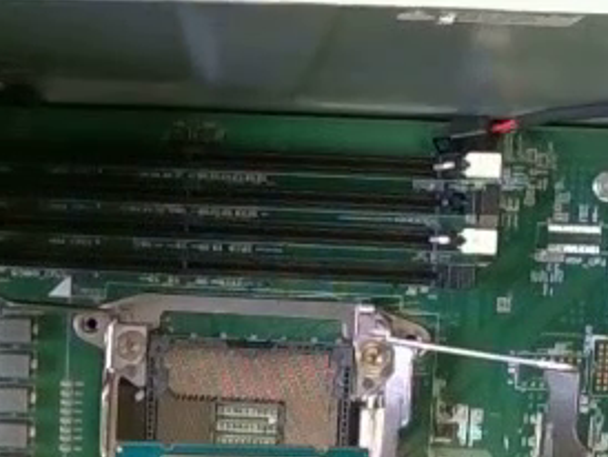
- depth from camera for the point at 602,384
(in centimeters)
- 26.8 cm.
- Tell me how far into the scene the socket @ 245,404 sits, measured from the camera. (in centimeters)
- Approximately 25.2 cm.
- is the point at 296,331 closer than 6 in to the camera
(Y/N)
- N
